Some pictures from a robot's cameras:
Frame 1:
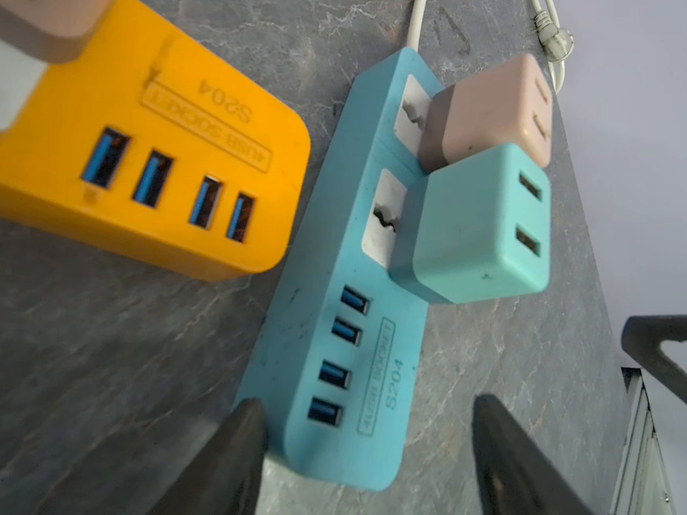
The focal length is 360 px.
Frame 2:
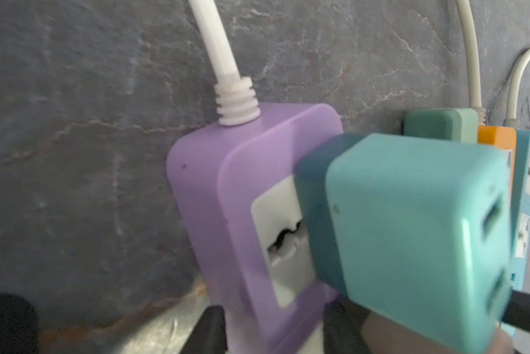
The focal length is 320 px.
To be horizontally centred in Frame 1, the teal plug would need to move left.
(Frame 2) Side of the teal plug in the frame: right.
